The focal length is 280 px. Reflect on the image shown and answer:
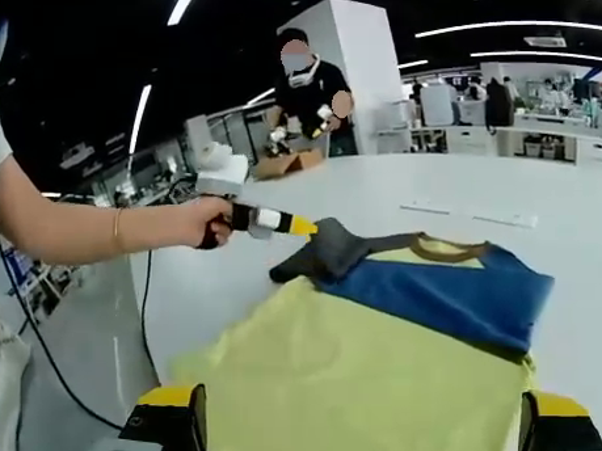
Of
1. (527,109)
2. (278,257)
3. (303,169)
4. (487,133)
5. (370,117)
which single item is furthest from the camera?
(527,109)

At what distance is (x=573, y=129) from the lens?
4.871 ft

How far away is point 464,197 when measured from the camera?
1.840 feet

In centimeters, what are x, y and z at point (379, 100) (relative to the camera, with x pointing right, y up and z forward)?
(80.7, 143.3, 280.5)

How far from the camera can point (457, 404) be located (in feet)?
0.539

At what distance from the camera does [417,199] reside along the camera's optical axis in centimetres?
61.5

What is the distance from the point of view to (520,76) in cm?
395.9

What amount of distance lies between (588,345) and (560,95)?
6121 mm

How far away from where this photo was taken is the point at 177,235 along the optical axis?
1.081 ft

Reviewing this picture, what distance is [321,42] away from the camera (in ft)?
8.479

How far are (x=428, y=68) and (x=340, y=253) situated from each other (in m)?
6.464

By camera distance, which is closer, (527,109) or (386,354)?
(386,354)

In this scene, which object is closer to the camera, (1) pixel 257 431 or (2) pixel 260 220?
(1) pixel 257 431

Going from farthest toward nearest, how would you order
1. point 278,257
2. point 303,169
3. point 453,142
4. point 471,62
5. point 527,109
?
point 471,62, point 527,109, point 453,142, point 303,169, point 278,257

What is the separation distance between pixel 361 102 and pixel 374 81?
0.355 m

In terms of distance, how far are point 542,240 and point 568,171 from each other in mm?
554

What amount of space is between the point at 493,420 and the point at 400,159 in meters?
1.107

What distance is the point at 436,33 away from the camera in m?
3.773

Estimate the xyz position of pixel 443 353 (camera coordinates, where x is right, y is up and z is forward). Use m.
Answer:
(0.134, -0.122, 0.220)

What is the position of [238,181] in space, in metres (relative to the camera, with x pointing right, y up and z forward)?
(-0.083, 0.058, 0.353)

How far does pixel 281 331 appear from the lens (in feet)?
1.084

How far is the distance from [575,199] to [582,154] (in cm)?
167.3

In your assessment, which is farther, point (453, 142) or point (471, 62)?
point (471, 62)
